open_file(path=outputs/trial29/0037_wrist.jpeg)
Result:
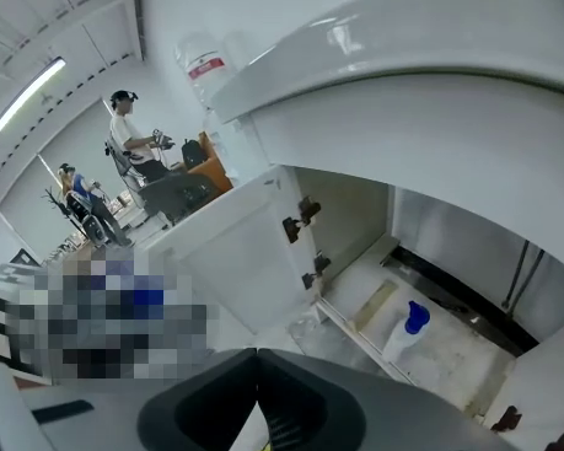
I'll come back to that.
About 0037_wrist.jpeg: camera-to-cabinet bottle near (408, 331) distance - 292 mm
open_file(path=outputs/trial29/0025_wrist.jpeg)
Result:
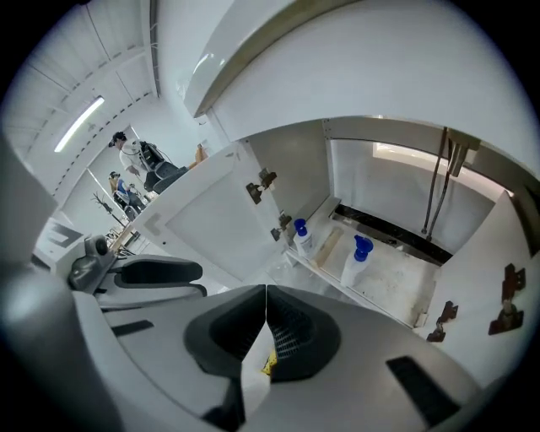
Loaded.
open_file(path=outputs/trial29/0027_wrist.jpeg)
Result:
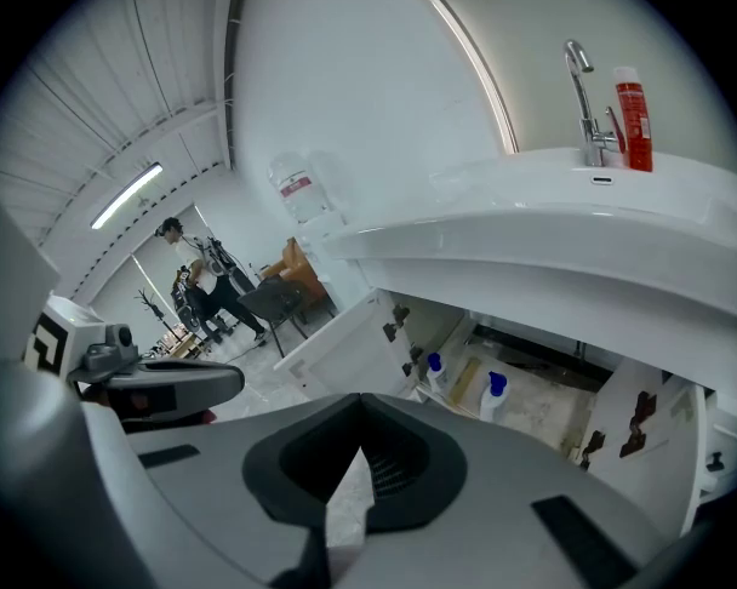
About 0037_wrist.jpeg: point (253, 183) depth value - 304 mm
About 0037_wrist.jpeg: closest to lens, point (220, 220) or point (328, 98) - point (328, 98)
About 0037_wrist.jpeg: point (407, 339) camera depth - 292 mm
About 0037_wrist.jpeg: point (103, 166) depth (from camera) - 2614 mm
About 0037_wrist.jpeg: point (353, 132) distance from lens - 163 mm
